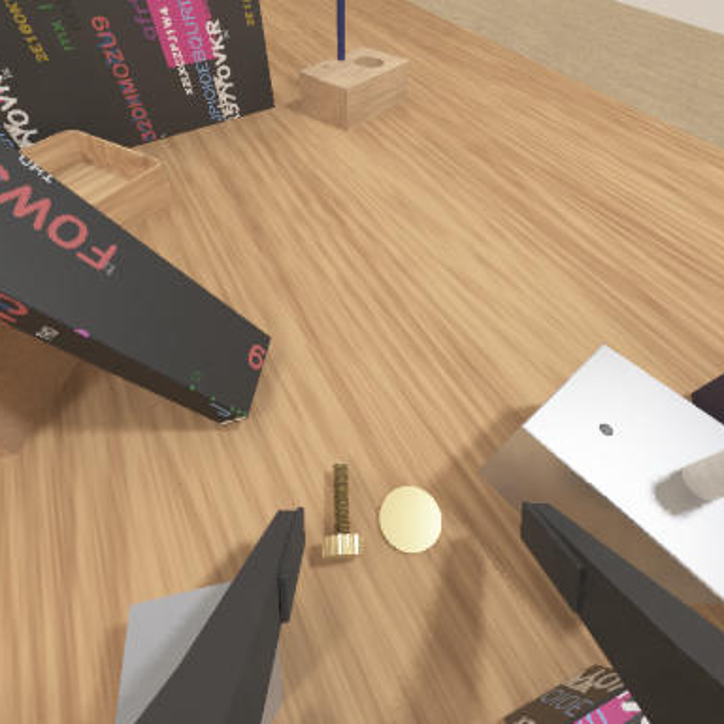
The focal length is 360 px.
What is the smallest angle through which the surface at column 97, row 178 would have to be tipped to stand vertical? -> 90°.
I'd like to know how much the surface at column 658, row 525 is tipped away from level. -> 1°.
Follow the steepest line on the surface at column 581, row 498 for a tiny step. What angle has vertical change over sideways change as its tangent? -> 90°.
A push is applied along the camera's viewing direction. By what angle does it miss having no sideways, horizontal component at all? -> 34°.
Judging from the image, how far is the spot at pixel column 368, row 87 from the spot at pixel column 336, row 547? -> 13.8 inches.
